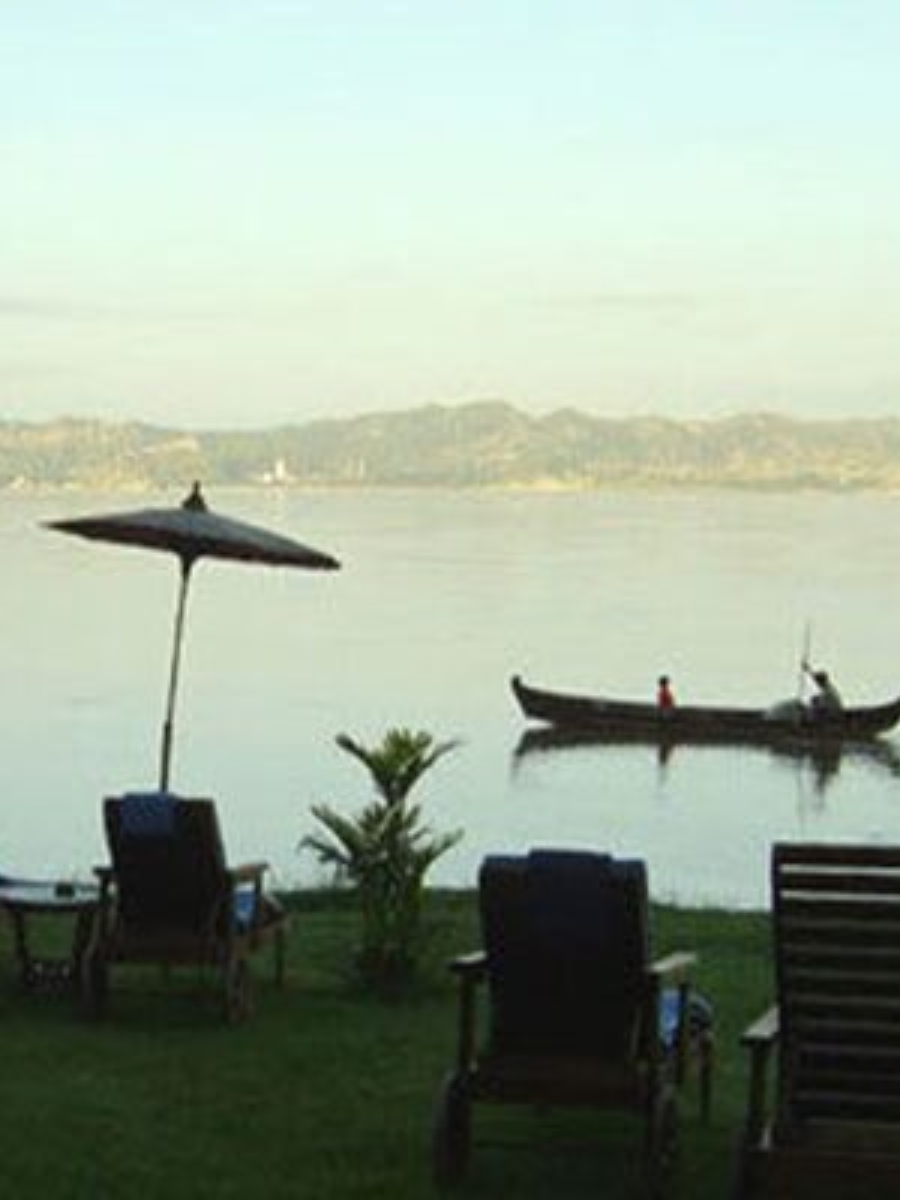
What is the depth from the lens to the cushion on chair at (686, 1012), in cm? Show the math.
Edges: (671, 987), (671, 1046)
Physical size across the line of sight ~ 19.7 cm
Apparent size = 1046 - 987 = 59 px
Focal length ~ 2730 px
Distance from the camera = focal length * physical size / apparent size = 2730 * 19.7 / 59 = 911.5 cm
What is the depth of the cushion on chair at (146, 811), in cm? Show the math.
Edges: (118, 813), (175, 813)
Physical size across the line of sight ~ 24.0 cm
Apparent size = 175 - 118 = 57 px
Distance from the camera = focal length * physical size / apparent size = 2730 * 24.0 / 57 = 1149.5 cm
